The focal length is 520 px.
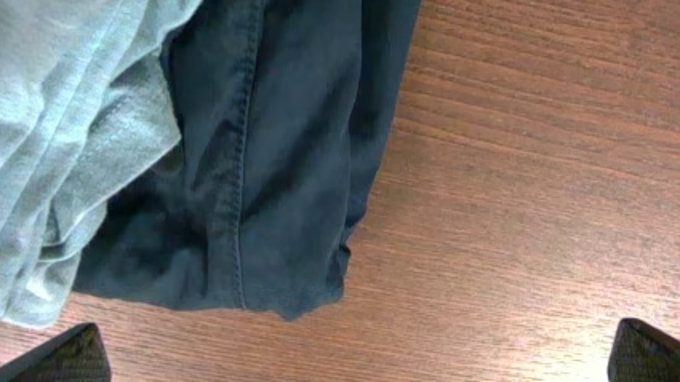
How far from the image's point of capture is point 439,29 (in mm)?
204

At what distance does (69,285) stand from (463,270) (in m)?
0.16

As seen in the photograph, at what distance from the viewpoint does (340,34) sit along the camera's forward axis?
0.567 feet

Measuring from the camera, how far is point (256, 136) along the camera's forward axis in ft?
0.58

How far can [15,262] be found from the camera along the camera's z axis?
0.510ft

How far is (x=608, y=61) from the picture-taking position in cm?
20.4

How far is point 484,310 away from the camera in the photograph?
0.24 metres

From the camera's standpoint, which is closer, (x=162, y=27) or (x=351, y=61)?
(x=162, y=27)

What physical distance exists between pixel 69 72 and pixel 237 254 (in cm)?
8.0

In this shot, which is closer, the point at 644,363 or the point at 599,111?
the point at 644,363

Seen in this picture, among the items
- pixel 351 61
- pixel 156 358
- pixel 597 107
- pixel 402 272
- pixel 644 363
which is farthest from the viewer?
pixel 156 358

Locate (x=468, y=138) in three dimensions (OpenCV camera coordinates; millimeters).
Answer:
(54, -22, 217)

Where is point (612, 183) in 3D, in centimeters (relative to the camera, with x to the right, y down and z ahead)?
(11.8, -0.3, 21.9)

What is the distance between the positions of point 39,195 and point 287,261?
7.9cm

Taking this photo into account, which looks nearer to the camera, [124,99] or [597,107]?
[124,99]

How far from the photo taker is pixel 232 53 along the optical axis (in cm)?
17.0

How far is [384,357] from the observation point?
25.1 centimetres

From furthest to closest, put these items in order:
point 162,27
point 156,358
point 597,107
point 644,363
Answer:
point 156,358
point 597,107
point 162,27
point 644,363

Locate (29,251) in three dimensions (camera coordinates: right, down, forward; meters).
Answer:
(-0.092, 0.018, 0.159)

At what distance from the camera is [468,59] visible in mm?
207

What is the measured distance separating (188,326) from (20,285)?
100 millimetres

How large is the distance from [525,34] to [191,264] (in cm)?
15.8

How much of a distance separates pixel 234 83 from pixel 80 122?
48mm
